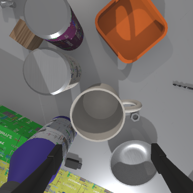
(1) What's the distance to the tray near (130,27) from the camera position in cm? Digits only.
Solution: 31.5
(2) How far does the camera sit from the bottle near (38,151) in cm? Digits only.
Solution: 21.1
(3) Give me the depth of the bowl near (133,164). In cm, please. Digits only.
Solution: 36.0
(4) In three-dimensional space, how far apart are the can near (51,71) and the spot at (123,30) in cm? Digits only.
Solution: 18.3
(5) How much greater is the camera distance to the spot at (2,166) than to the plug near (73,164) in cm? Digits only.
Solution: 91.0
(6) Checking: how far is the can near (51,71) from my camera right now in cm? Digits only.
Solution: 23.3
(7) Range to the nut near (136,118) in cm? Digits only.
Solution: 34.1
